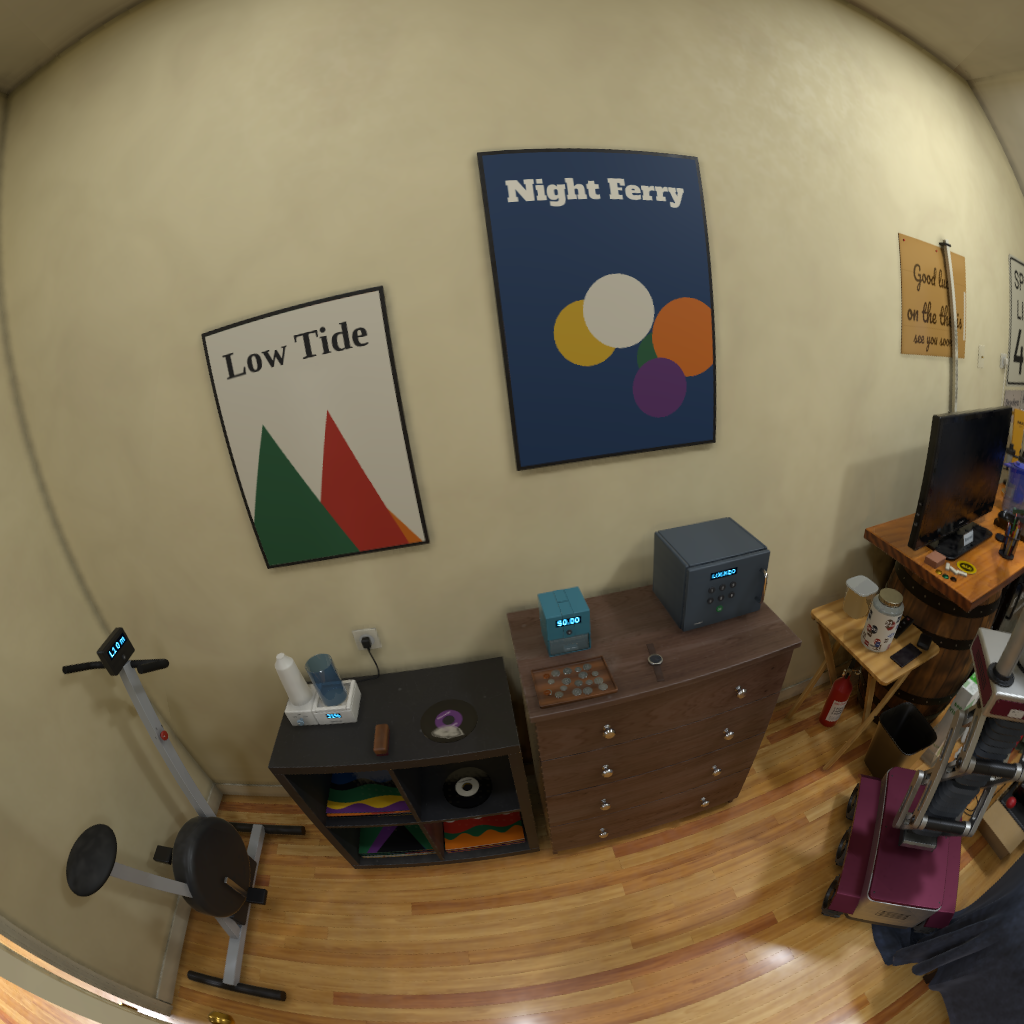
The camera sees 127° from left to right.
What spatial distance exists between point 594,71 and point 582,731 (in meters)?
1.804

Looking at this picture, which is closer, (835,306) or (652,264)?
(652,264)

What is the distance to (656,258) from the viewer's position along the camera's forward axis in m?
1.077

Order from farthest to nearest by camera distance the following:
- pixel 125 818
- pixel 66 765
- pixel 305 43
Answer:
1. pixel 125 818
2. pixel 66 765
3. pixel 305 43

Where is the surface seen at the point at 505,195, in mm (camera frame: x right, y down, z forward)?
(-16, -793, 970)

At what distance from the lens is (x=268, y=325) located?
1012 mm

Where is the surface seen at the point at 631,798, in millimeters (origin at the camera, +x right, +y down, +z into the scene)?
(401, 961, 1308)

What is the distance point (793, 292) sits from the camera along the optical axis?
1163 mm

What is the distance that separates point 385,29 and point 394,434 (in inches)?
46.79

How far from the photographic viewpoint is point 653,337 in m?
1.166

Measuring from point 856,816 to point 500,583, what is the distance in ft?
5.363

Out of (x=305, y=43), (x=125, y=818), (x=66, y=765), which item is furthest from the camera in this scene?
(x=125, y=818)

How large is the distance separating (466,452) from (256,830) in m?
1.898

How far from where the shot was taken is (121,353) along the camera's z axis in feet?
3.141

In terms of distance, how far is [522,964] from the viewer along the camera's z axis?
1040mm

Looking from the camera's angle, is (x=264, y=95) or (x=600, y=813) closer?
(x=264, y=95)

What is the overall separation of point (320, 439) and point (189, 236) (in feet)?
2.345

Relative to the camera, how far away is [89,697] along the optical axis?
1094mm

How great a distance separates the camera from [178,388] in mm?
1038

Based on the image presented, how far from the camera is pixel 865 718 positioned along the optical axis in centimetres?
149.7

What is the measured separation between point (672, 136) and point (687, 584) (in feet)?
4.176

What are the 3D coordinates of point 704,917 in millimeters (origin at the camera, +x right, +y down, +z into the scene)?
(685, 1444, 1091)
